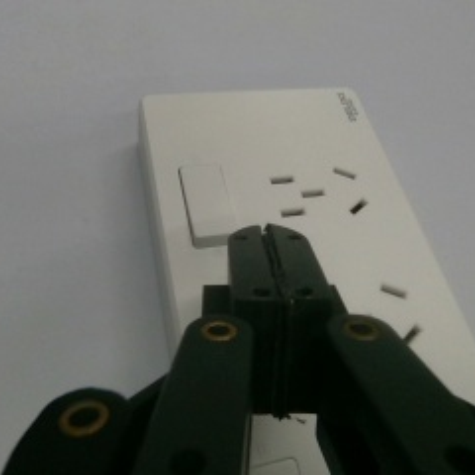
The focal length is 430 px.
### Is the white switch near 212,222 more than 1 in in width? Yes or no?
No.

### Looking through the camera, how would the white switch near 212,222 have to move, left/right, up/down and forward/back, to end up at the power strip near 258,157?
0.6 in right, 0.9 in up, 0.7 in forward.

